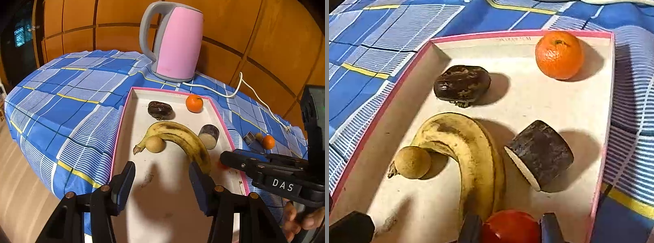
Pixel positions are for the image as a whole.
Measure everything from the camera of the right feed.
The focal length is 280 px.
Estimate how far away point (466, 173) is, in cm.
16.7
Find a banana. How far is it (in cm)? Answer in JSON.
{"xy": [471, 157], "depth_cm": 17.2}
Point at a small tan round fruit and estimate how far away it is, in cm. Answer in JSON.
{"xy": [413, 162], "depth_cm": 19.3}
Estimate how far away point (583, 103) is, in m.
0.204
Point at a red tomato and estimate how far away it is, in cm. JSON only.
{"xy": [512, 237], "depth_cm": 11.3}
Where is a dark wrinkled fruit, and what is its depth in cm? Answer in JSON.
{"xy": [462, 85], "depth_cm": 21.0}
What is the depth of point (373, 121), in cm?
22.1
